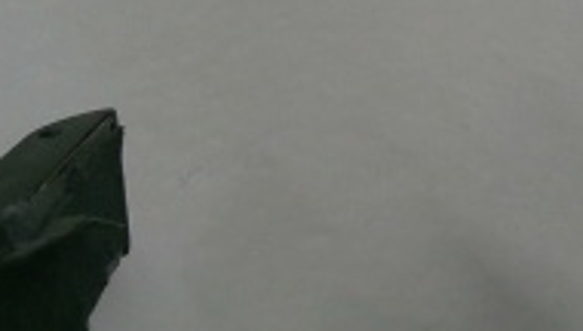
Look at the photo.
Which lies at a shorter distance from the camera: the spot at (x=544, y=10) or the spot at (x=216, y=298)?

spot at (x=216, y=298)

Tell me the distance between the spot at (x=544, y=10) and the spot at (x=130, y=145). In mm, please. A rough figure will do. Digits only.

100

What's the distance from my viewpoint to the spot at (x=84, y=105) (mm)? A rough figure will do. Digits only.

133

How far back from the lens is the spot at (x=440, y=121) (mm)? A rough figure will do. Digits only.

139

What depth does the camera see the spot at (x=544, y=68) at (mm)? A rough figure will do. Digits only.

147

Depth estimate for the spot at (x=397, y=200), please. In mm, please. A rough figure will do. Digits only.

131

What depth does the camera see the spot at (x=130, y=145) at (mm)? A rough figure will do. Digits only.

131

